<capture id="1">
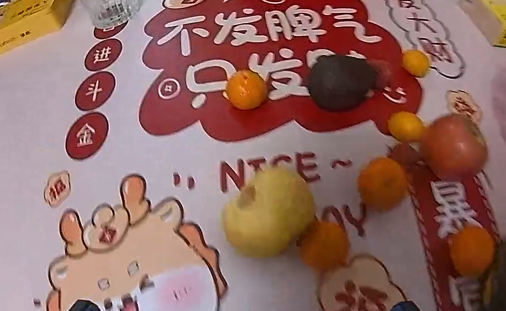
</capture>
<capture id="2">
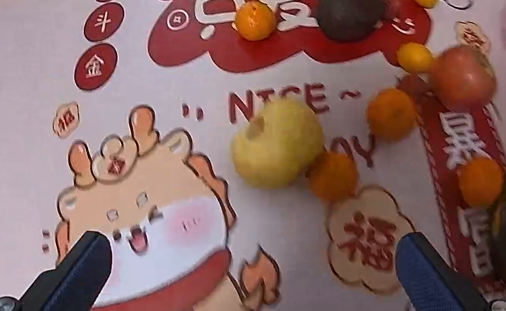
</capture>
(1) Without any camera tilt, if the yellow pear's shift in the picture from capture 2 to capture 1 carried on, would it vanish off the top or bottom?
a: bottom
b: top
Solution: a
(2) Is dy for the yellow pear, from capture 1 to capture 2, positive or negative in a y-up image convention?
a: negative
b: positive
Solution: b
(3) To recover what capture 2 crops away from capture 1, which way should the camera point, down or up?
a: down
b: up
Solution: b
